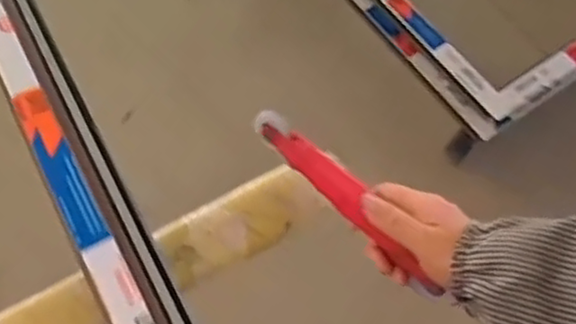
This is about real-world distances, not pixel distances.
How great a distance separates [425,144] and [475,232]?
1377 millimetres

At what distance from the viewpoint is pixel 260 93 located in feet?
6.645

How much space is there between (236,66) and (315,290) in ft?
2.808

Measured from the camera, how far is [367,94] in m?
1.802

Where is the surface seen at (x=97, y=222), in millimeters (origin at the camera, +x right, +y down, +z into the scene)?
(-149, 48, 533)

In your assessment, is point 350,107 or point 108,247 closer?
point 108,247

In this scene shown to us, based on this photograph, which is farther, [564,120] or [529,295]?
[564,120]

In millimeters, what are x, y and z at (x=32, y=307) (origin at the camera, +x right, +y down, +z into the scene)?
(-214, 122, 568)

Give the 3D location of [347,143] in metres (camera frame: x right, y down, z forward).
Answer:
(0.172, -0.054, 2.011)

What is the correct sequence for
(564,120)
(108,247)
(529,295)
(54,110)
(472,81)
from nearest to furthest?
(529,295)
(108,247)
(54,110)
(472,81)
(564,120)

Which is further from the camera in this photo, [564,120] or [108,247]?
[564,120]

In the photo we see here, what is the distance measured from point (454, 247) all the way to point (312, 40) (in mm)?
1396

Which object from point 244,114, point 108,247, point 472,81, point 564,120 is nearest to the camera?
point 108,247

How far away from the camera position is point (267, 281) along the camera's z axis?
1388 mm

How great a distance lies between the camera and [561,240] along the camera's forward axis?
447 millimetres

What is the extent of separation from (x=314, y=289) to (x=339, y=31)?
2.250ft

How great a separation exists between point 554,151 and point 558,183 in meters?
0.114

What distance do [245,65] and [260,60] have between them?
2.06 inches

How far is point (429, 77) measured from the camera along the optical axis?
1.583m

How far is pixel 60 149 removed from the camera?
55.8 cm

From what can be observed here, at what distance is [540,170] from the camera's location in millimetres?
1917

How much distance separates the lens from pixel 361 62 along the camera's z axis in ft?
5.620

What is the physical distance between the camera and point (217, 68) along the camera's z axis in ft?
6.595
